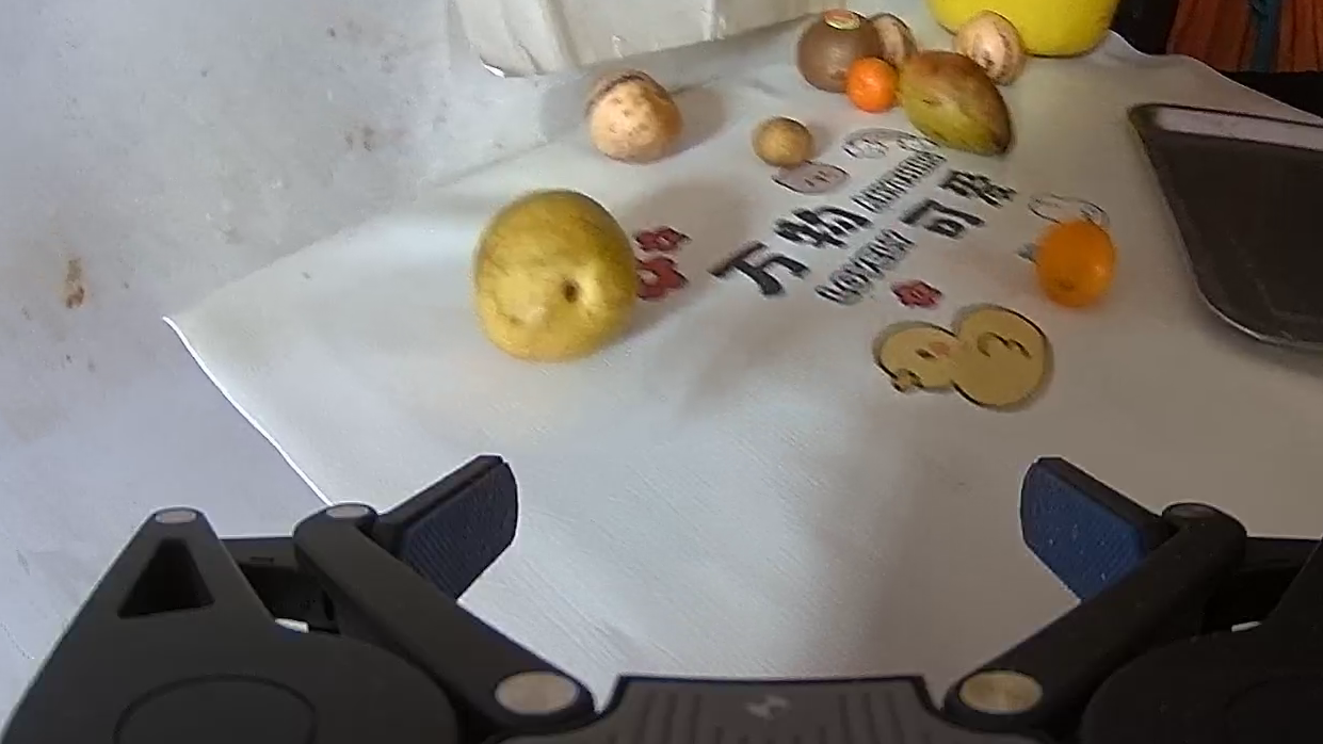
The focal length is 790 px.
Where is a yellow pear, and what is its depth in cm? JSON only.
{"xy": [554, 275], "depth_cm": 22.4}
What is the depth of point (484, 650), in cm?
6.4
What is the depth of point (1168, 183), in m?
0.400
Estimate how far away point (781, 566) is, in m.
0.192
